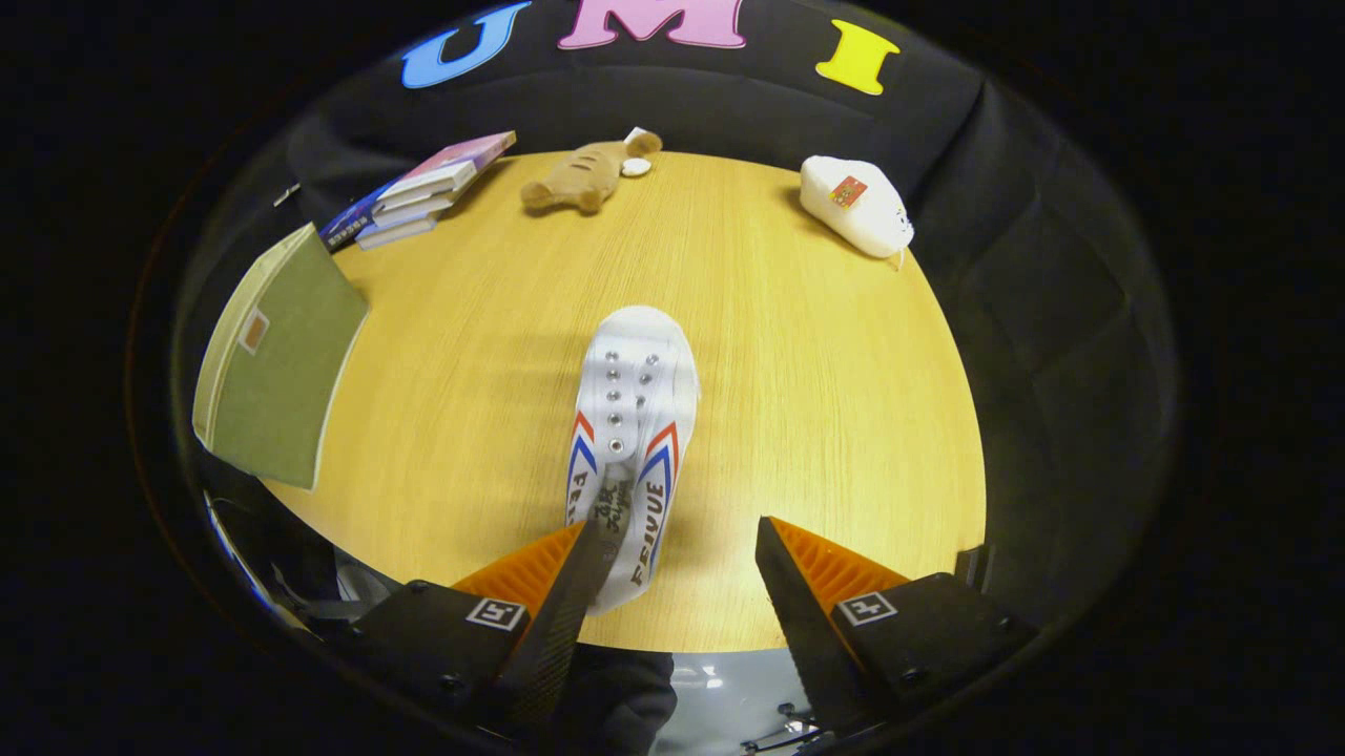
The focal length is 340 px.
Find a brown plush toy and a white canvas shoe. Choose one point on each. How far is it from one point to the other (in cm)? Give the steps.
Brown plush toy: pixel (581, 182), depth ≈ 34.6 cm
White canvas shoe: pixel (637, 379), depth ≈ 23.0 cm
Gap across the image ≈ 31.1 cm
Depth gap = 34.6 − 23.0 = 11.6 cm
Distance = √(gap across the image² + depth gap²) = √(31.1² + 11.6²) = 33.2 cm
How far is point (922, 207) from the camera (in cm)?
51.2
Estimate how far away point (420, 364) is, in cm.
27.0
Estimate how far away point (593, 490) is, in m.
0.193
